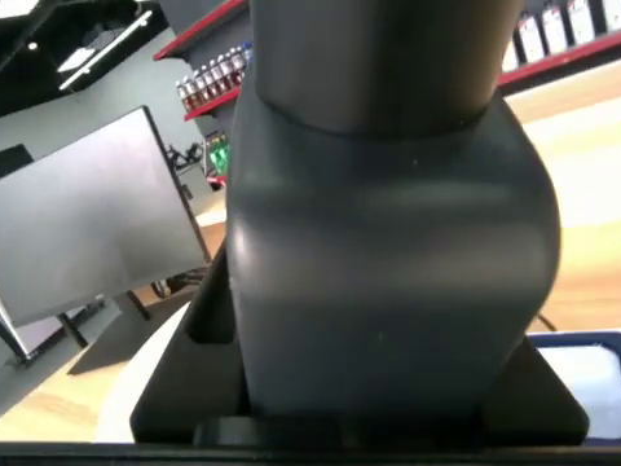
### Q: distance between the scanner at <597, 376> and pixel <154, 206>?
roughly 620 mm

### Is pixel <340, 412> located more distant from the camera compared to the scanner at <597, 376>? (yes/no)
no

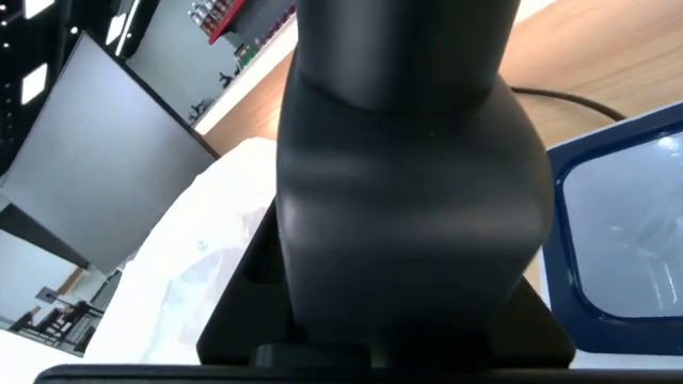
### Q: distance between pixel <106, 354> and the scanner at <630, 235>?
roughly 342 mm

### Is the scanner at <630, 235> located more distant from the camera compared to pixel <130, 339>? (yes/no)
no

